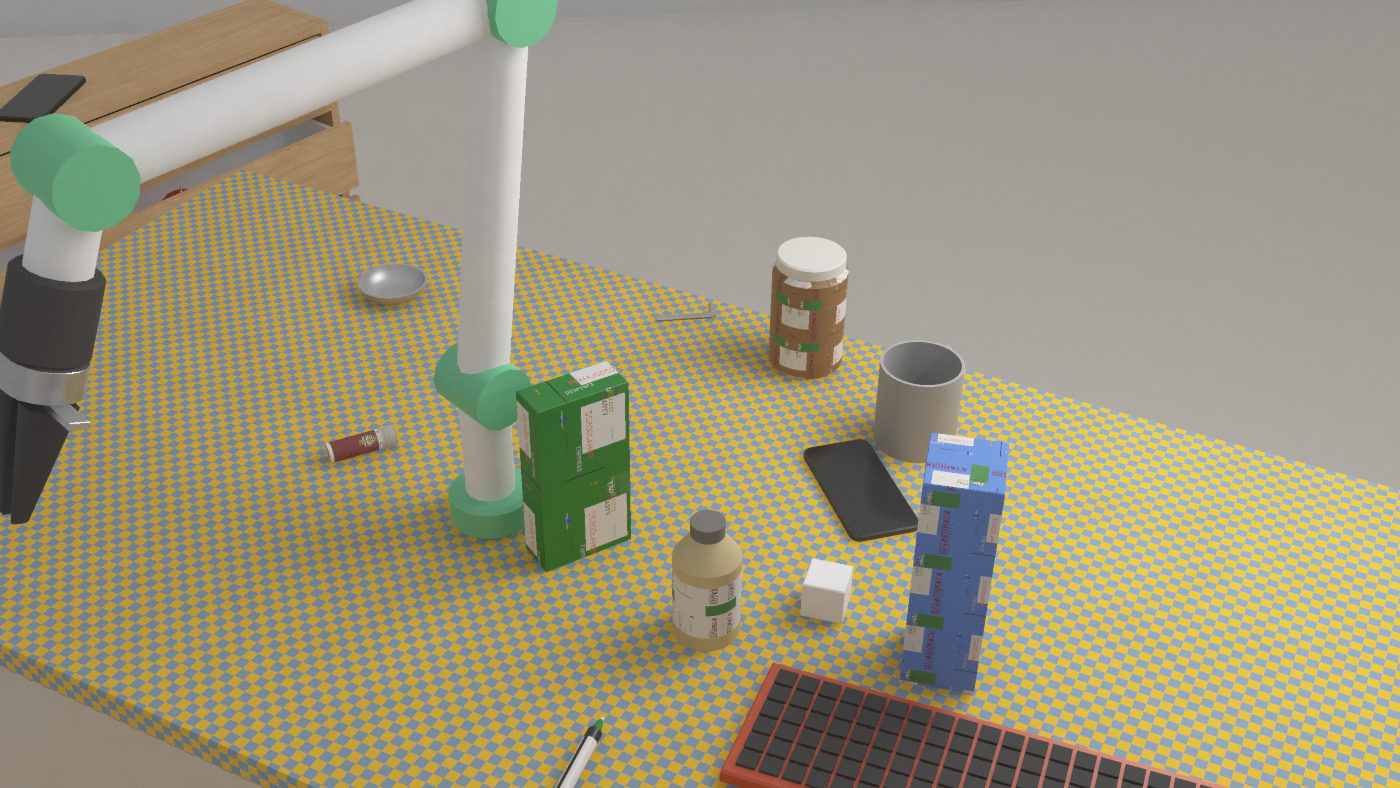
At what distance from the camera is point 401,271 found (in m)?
1.841

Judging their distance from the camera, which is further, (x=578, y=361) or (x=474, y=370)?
(x=578, y=361)

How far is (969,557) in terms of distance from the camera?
48.22 inches

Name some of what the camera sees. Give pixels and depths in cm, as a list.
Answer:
- jar [808,307]: 163.1 cm
- hex key [689,316]: 178.4 cm

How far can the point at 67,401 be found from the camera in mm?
1084

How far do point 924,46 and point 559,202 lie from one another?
1.282m

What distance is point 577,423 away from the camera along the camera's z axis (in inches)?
53.31

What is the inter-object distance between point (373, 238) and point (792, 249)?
58.1cm

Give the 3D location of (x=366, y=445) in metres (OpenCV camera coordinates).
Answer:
(-0.333, 0.051, 1.557)

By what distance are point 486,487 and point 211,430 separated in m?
0.344

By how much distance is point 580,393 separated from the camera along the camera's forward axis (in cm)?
134.7

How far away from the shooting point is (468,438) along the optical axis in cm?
141.8

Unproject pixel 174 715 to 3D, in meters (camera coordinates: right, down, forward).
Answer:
(-0.429, 0.263, 1.274)

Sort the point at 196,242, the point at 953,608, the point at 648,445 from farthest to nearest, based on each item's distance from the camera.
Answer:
the point at 196,242 > the point at 648,445 > the point at 953,608

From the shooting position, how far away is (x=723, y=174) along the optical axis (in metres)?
3.518

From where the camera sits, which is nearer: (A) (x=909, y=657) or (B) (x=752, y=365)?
(A) (x=909, y=657)

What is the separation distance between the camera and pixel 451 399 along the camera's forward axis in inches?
55.07

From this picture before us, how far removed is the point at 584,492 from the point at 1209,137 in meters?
2.748
